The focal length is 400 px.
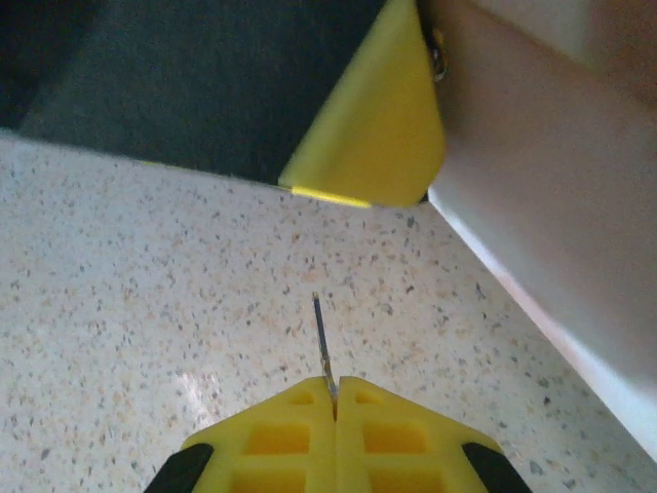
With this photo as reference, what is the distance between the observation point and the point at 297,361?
0.162 meters

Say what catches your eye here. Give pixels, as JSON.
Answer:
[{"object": "key", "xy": [322, 338]}, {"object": "tin box", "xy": [554, 205]}]

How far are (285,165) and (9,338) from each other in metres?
0.230

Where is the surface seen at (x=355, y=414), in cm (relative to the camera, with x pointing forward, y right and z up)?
(7.3, 0.5, -3.0)

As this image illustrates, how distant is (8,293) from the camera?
22.5 centimetres

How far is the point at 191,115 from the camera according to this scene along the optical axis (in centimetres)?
5.6

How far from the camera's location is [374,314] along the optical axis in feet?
0.525

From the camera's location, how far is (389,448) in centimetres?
7.4

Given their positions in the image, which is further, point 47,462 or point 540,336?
point 47,462

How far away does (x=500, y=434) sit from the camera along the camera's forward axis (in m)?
0.132

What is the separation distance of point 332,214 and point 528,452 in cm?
11.7

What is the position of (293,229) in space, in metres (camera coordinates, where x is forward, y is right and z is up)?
(0.186, -0.017, 0.010)

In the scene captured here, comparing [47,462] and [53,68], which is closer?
[53,68]

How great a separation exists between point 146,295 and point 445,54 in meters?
0.172

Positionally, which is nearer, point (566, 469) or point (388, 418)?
point (388, 418)

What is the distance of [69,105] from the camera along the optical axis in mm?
52

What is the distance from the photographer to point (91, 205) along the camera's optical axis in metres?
0.233

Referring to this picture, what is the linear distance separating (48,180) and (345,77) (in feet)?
0.872
